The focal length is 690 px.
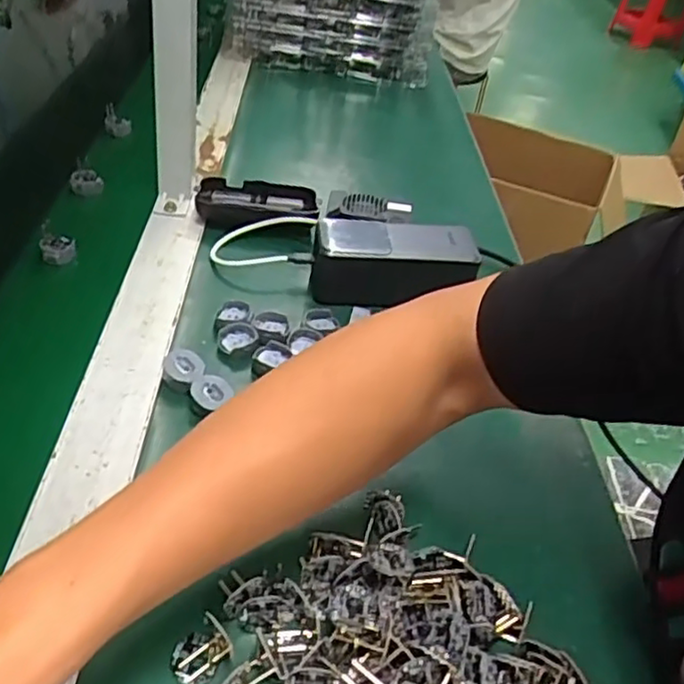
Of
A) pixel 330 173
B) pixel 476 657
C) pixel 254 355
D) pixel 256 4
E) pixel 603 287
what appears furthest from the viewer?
pixel 256 4

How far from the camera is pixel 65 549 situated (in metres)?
0.271

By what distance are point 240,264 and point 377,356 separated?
0.265 m

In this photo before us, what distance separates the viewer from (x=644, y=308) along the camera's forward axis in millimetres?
275

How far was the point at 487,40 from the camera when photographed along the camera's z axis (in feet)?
6.429

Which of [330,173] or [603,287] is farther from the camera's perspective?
[330,173]

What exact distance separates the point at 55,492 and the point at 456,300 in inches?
9.67

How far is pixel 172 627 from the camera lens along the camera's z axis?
0.336 metres

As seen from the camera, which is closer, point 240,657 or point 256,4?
point 240,657

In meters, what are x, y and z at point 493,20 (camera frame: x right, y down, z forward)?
(0.425, -0.898, 1.915)

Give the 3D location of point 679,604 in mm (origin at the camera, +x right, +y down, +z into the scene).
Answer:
(161, 125, 326)

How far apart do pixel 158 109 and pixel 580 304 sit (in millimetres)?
424

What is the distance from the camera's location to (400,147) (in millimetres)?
986

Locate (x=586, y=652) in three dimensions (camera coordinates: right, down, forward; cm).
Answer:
(12.5, 15.8, 34.9)

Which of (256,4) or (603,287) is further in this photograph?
(256,4)

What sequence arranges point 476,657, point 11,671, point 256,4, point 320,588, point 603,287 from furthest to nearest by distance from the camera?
1. point 256,4
2. point 320,588
3. point 476,657
4. point 603,287
5. point 11,671

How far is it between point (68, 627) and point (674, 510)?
0.263m

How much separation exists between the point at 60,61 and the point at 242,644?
7.564 ft

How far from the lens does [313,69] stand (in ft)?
3.192

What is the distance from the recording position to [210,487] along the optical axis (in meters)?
0.283

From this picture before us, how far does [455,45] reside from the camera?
187.3 cm

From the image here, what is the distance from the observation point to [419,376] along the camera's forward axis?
1.046 feet

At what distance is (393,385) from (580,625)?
0.562ft
